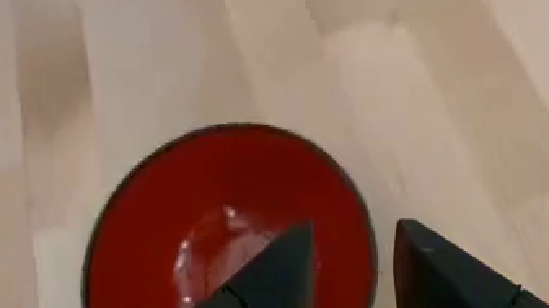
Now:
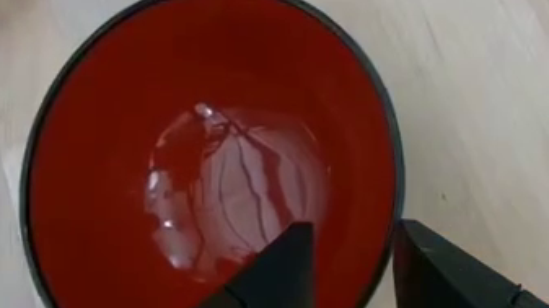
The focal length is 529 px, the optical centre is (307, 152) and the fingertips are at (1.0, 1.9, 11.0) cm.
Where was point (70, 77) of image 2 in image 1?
[132, 180]
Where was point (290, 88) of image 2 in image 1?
[298, 206]
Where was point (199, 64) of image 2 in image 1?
[231, 184]
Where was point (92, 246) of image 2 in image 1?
[128, 307]
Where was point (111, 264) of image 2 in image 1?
out of view
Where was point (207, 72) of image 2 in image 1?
[236, 190]
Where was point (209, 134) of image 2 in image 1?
[229, 231]
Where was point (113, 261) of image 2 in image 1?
out of view
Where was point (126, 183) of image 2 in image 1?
[160, 262]
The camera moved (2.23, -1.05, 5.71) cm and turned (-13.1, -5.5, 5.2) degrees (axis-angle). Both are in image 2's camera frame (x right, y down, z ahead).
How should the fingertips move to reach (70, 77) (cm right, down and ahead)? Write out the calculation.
Same point in image 1: (132, 180)
Lens distortion: small
Without the rotation = (132, 180) rotated by (13.1, 5.5, -5.2) degrees = (183, 72)
Disparity in x = 183 − 70 = 113 px
Pixels from centre = 183 − 307 = -124 px
Depth = (focal length × move right − pixels from centre × move ahead) ÷ disparity = (529 × 2.23 − (-124) × 5.71) ÷ 113 = (1179.67 − (-708.04)) ÷ 113 = 1887.71 ÷ 113 = 16.7 cm
Right of the camera = (x − centre x) × depth ÷ focal length = (70 − 307) × 16.7 ÷ 529 = -7.5 cm
Down from the camera = (y − centre y) × depth ÷ focal length = (77 − 152) × 16.7 ÷ 529 = -2.4 cm
Offset = (right, down, depth) − fingertips = (-7.5, -2.4, 16.7) − (1.0, 1.9, 11.0) = (-8.5, -4.3, 5.7) cm
Between the fingers? no
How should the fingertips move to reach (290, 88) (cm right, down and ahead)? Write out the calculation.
Same point in image 1: (298, 206)
Lens distortion: small
Without the rotation = (298, 206) rotated by (13.1, 5.5, -5.2) degrees = (349, 83)
Disparity in x = 349 − 290 = 59 px
Pixels from centre = 349 − 307 = 42 px
Depth = (focal length × move right − pixels from centre × move ahead) ÷ disparity = (529 × 2.23 − 42 × 5.71) ÷ 59 = (1179.67 − 239.82) ÷ 59 = 939.85 ÷ 59 = 15.9 cm
Right of the camera = (x − centre x) × depth ÷ focal length = (290 − 307) × 15.9 ÷ 529 = -0.5 cm
Down from the camera = (y − centre y) × depth ÷ focal length = (88 − 152) × 15.9 ÷ 529 = -1.9 cm
Offset = (right, down, depth) − fingertips = (-0.5, -1.9, 15.9) − (1.0, 1.9, 11.0) = (-1.5, -3.8, 4.9) cm
Between the fingers? no
